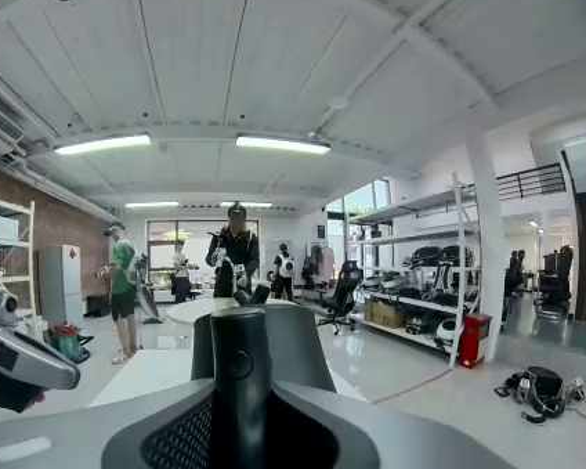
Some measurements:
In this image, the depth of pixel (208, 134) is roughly 2.42 meters.
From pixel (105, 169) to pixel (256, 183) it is 2.95 meters.
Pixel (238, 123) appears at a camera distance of 2.53 meters.
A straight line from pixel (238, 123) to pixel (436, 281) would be 2.92 meters long.
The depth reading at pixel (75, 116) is 1.50 meters.
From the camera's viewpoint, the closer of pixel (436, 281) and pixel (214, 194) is pixel (436, 281).
